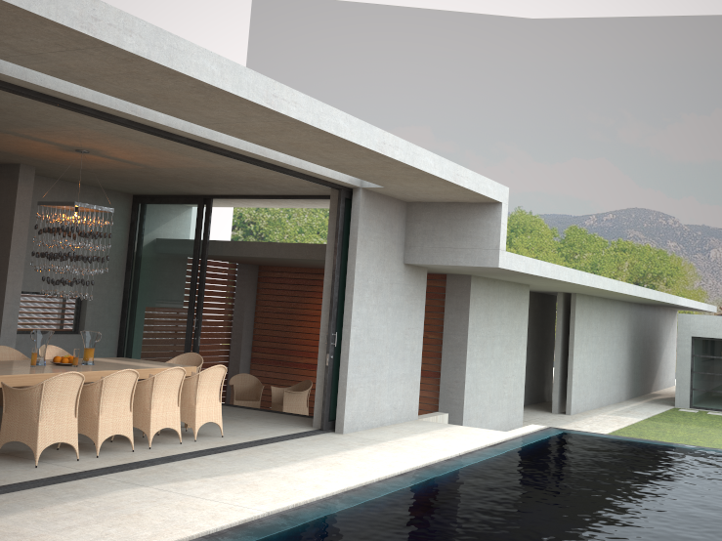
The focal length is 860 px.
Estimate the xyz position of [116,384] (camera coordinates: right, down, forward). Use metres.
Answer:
(-2.46, 1.14, 8.88)

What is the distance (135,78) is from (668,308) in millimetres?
28731

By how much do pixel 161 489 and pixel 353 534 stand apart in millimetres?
1963

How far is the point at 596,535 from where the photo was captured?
7051mm

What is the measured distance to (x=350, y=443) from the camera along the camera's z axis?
1075 cm

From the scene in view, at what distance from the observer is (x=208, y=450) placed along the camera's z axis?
31.1 feet

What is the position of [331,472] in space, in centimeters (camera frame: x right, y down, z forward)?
(-29, 203, 890)

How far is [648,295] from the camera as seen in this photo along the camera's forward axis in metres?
21.7

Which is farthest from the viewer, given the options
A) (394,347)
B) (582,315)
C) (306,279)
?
(582,315)

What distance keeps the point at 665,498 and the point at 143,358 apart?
866 centimetres

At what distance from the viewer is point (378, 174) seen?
10.3 m

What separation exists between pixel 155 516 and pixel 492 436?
6.38m

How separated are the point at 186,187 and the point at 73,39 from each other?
750cm

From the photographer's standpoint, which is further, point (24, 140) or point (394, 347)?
point (394, 347)

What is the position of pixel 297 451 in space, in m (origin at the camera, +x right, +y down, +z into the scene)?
(-0.71, 2.04, 9.96)

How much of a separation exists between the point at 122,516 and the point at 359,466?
3.17 metres

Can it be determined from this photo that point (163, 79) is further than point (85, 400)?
No

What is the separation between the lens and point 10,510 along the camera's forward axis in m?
6.65

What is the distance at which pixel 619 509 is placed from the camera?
8.07 meters

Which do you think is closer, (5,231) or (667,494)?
(667,494)

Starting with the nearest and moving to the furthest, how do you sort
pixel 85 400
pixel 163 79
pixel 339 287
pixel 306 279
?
pixel 163 79 → pixel 85 400 → pixel 339 287 → pixel 306 279

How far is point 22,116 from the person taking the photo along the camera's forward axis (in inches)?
328

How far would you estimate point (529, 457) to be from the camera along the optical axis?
10.7m
